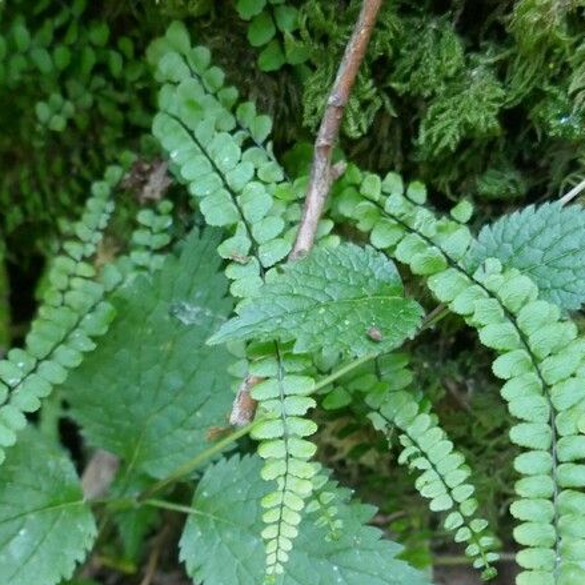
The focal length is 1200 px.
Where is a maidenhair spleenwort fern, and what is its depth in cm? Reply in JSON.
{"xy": [249, 255], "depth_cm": 24.4}
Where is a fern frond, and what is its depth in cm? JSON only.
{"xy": [537, 428], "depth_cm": 21.9}
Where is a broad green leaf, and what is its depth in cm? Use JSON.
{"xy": [308, 568], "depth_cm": 24.7}
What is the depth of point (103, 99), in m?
0.292
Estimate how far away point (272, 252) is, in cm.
24.0
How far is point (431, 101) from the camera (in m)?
0.260
